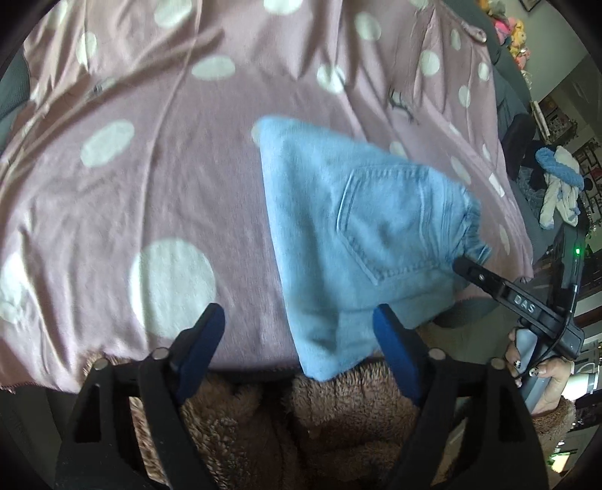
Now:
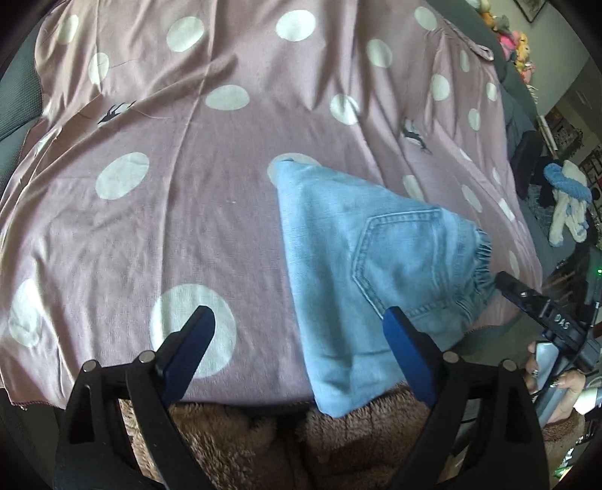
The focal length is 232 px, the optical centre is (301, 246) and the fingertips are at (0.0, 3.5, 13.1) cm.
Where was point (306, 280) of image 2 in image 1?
[287, 232]
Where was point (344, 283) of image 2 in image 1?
[327, 237]
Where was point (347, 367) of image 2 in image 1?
[333, 324]
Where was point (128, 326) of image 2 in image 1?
[107, 287]
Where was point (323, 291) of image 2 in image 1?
[305, 244]
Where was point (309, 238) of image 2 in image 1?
[291, 190]
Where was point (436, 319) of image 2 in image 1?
[426, 278]
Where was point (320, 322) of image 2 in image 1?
[303, 275]
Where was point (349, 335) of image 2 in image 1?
[334, 290]
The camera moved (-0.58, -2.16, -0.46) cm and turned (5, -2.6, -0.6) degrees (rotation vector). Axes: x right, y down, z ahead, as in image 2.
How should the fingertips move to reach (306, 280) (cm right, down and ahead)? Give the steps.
In image 1: (287, 232)
Lens distortion: small
With the camera's turn undone = (287, 232) rotated by (-5, 2.6, 0.6) degrees = (298, 252)
Shift in y = 252 - 280 = -28 px
Pixels from centre = 252 - 246 = 6 px
Depth = (focal length × move down - pixels from centre × move ahead) / shift = (232 × (-2.16) - 6 × (-0.46)) / (-28) = (-501.12 - (-2.76)) / (-28) = -498.36 / (-28) = 17.8 cm
Right of the camera = (x - centre x) × depth / focal length = (306 - 301) × 17.8 / 232 = 0.4 cm
Down from the camera = (y - centre y) × depth / focal length = (280 - 246) × 17.8 / 232 = 2.6 cm
Offset = (right, down, depth) - fingertips = (0.4, 2.6, 17.8) - (0.0, 3.5, 13.1) = (0.4, -0.9, 4.7) cm
Between the fingers? no
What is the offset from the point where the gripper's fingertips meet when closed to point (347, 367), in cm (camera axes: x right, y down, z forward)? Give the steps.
In image 1: (333, 324)
Lens distortion: too large to triangulate
Depth by eye ≈ 15.6 cm
Right of the camera ≈ 3.5 cm
Down from the camera ≈ 9.1 cm
Offset = (right, down, depth) - fingertips = (3.5, 9.1, 15.6) - (0.0, 3.5, 13.1) = (3.5, 5.6, 2.5) cm
Between the fingers? no
